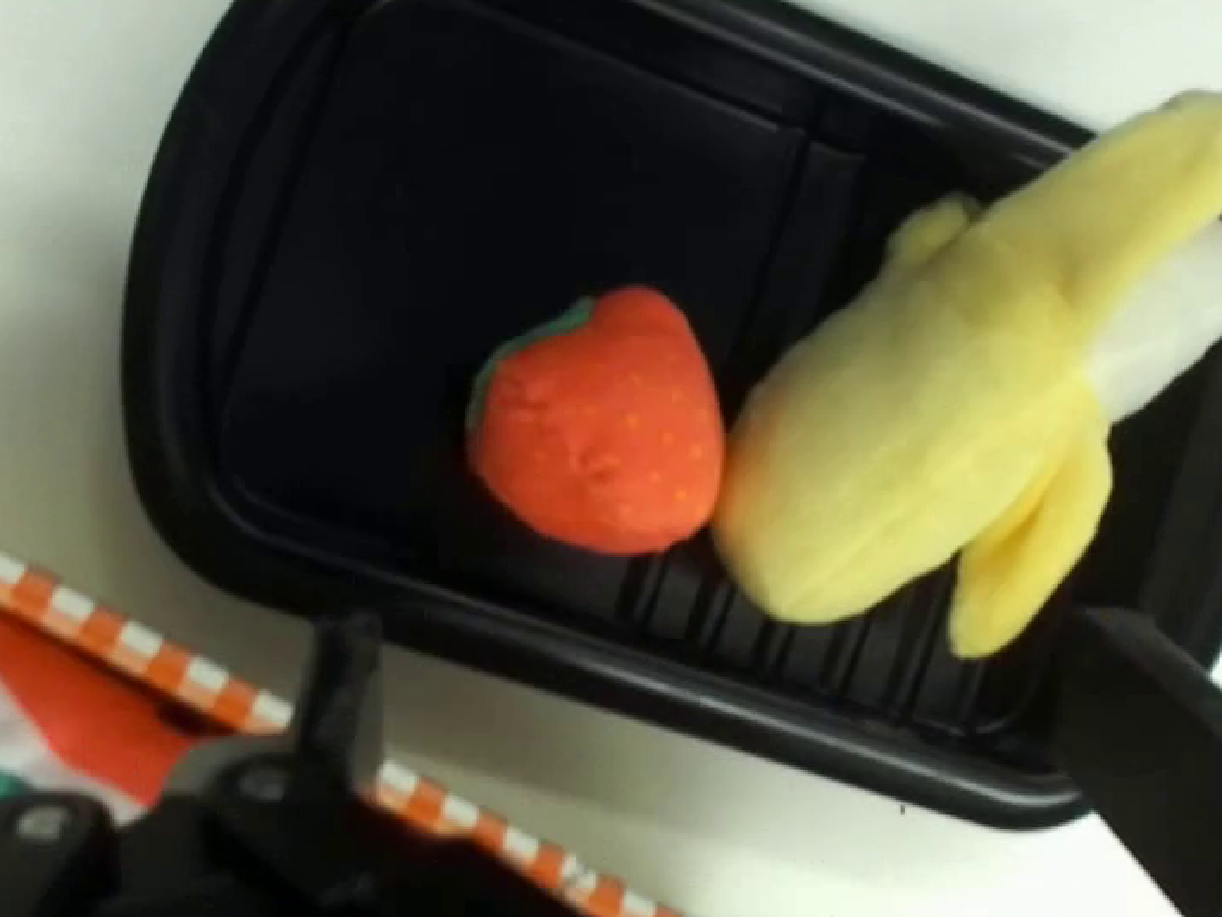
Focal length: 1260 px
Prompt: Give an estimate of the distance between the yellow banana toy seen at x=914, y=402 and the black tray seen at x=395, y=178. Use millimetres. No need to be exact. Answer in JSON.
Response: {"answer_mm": 119}

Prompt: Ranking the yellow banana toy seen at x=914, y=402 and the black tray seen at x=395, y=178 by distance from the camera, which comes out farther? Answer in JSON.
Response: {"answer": "black tray"}

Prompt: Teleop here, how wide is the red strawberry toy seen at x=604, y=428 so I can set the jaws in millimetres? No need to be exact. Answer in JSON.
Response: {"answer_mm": 50}

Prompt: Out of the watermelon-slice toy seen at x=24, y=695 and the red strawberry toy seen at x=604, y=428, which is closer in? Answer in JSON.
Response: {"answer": "watermelon-slice toy"}

